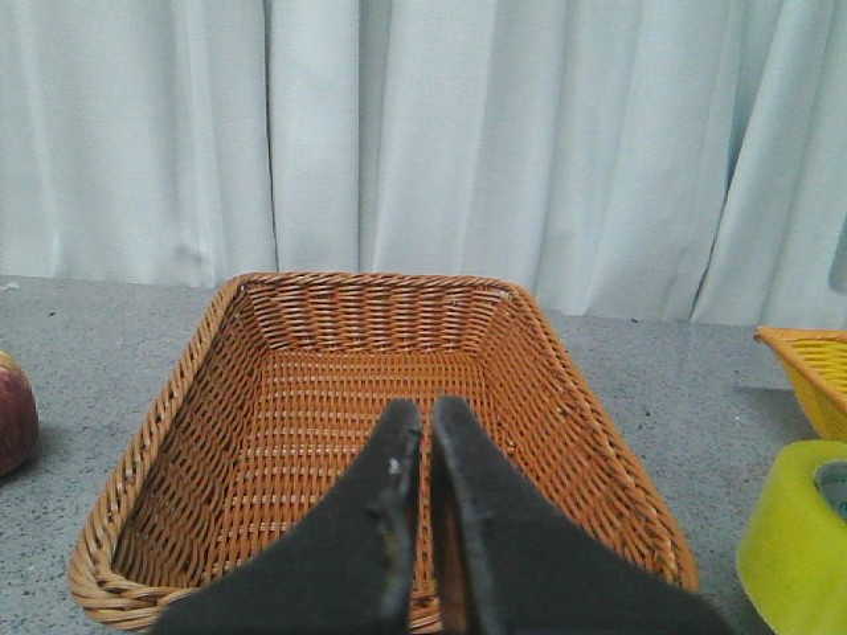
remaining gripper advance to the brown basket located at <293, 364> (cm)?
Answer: 34.8 cm
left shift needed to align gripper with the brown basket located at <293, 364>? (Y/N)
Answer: Y
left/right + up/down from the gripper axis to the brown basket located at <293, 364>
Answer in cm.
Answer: 9.4 cm left; 15.4 cm down
